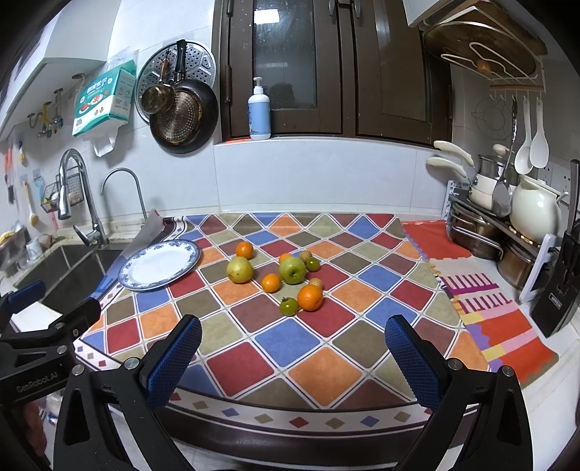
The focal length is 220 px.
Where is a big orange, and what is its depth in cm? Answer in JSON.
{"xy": [309, 298], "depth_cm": 33.0}
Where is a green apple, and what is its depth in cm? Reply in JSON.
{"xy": [293, 269], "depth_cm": 38.8}
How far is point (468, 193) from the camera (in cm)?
50.9
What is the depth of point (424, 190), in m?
0.595
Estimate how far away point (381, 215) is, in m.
0.611
